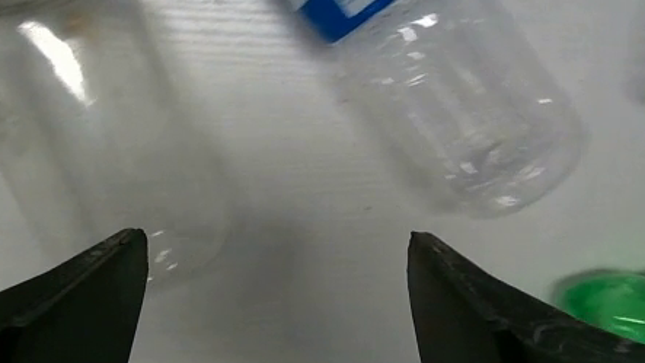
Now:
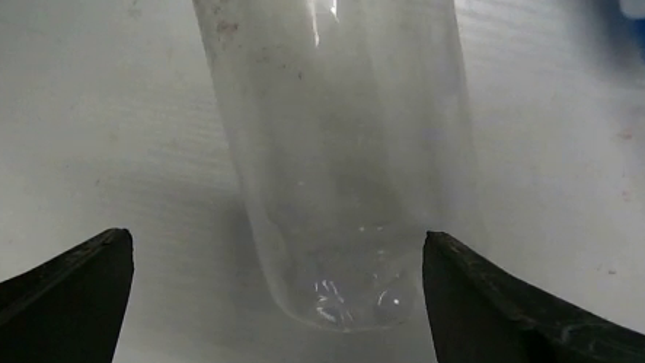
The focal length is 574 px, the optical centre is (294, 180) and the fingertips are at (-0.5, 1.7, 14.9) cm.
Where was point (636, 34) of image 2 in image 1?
[307, 21]
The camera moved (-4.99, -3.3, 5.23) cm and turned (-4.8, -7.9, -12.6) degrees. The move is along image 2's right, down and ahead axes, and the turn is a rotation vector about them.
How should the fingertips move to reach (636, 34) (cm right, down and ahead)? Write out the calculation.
Match in image 1: (307, 21)
Lens distortion: small
Corrected for the turn = (307, 21) rotated by (4.8, 7.9, 12.6) degrees = (429, -19)
Shift in x = 429 - 636 = -207 px
Pixels from centre = 429 - 294 = 135 px
Depth = (focal length · move right - pixels from centre · move ahead) / shift = (574 · (-4.99) - 135 · 5.23) / (-207) = (-2864.26 - 706.05) / (-207) = -3570.31 / (-207) = 17.2 cm
Right of the camera ≈ 10.4 cm
Down from the camera ≈ -4.4 cm
From the fingertips = (right, down, depth) - fingertips = (10.4, -4.4, 17.2) - (-0.5, 1.7, 14.9) = (10.9, -6.1, 2.3) cm
Between the fingers? no
